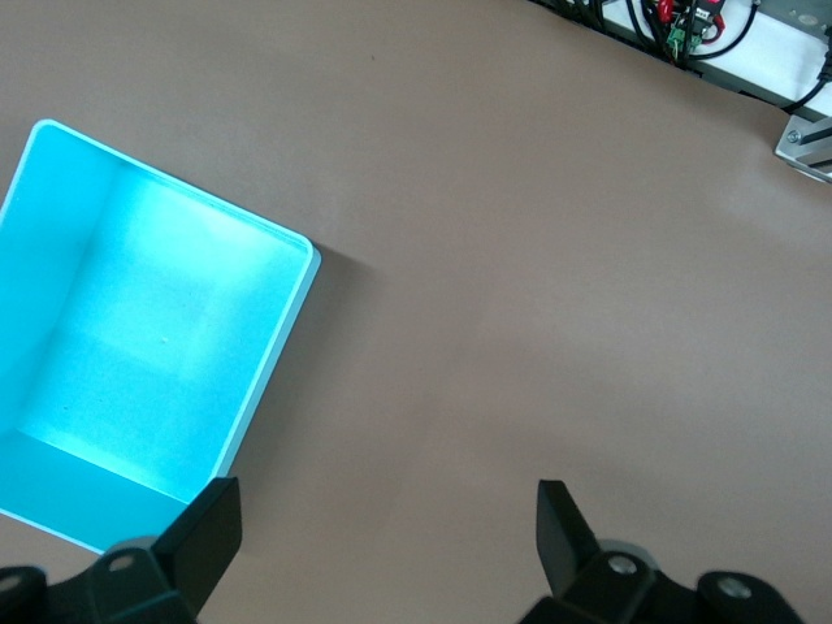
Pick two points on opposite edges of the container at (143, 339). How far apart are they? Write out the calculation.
Physical size ~ 33.3 cm
Edge pixels: (31, 523), (182, 182)
Size in the image = sqrt((182 - 31)**2 + (523 - 182)**2) = 373 px
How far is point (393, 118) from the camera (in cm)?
49.6
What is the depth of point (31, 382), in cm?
51.1
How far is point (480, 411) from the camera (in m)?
0.523
